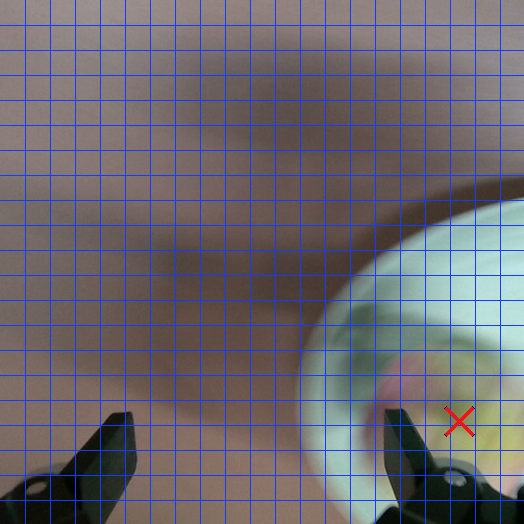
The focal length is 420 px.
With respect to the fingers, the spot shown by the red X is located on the right.
